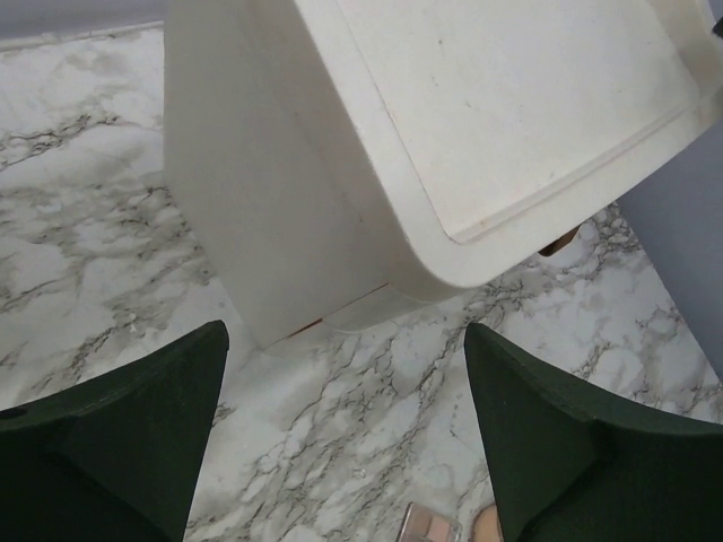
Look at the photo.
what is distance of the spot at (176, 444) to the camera Around 11.0 cm.
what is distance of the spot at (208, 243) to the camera Around 34.1 cm.
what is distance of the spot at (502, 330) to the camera Around 46.6 cm.
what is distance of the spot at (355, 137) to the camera Around 13.3 cm.
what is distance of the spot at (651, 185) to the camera Around 59.2 cm.
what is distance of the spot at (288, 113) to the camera Around 16.0 cm.
